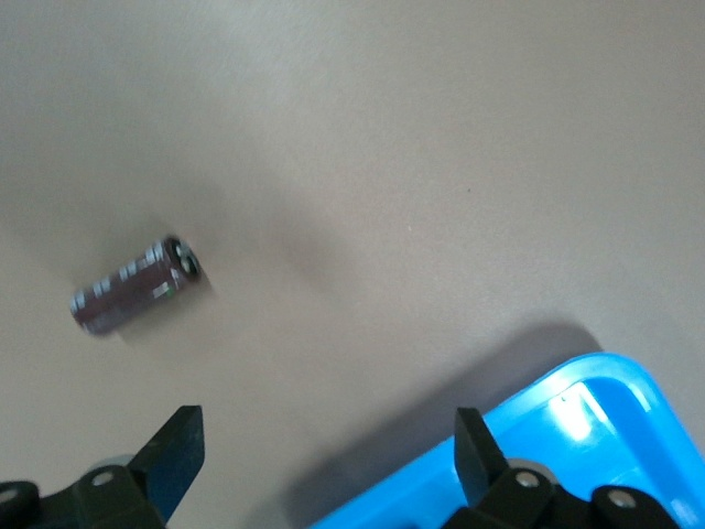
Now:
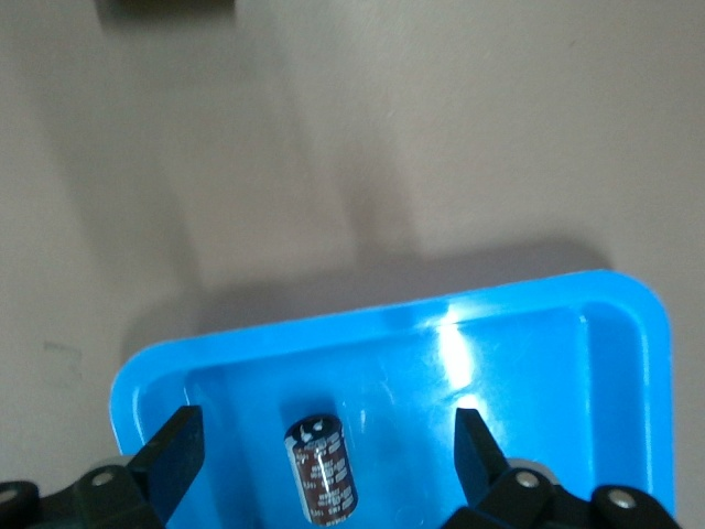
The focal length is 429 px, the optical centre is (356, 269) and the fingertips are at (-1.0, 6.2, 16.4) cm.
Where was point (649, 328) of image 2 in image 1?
[645, 394]
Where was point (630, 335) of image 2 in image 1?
[634, 400]
